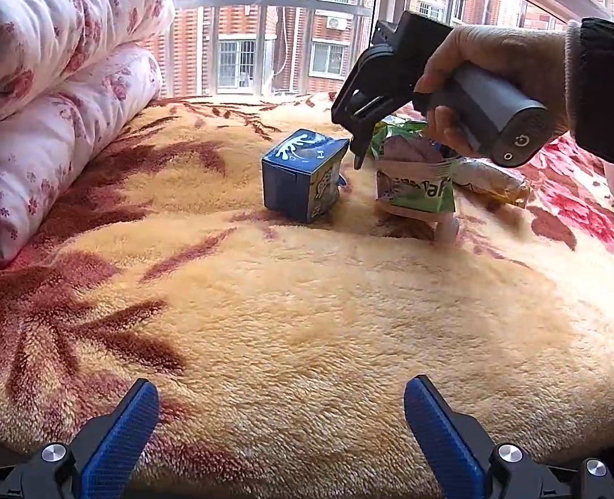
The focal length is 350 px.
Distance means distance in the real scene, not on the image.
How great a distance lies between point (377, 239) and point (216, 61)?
0.70 metres

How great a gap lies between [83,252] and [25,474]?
0.17m

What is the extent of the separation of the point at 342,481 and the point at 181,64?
2.872 ft

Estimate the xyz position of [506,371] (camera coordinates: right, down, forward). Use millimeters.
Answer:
(120, 67, 172)

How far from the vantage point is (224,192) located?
328mm

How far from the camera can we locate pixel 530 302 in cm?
22.2

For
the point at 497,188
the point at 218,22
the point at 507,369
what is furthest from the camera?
the point at 218,22

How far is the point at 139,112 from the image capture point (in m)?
0.48

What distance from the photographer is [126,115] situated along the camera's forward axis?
40.0cm

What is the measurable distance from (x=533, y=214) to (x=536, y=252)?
0.11 m

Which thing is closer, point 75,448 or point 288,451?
point 75,448

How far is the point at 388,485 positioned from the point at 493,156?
172mm

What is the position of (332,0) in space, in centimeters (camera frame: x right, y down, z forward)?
(7.0, -58.3, 65.7)

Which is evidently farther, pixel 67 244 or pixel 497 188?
pixel 497 188

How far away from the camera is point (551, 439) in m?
0.15

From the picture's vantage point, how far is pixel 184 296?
6.92 inches

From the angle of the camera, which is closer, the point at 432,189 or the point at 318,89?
the point at 432,189

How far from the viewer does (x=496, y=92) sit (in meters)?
0.14

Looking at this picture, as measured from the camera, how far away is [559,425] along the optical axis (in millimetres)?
150

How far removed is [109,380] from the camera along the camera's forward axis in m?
0.13

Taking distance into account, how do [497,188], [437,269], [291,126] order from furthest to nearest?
[291,126] > [497,188] > [437,269]

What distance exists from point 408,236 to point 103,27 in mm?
398

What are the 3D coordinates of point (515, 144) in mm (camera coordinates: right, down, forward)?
(105, -55, 147)
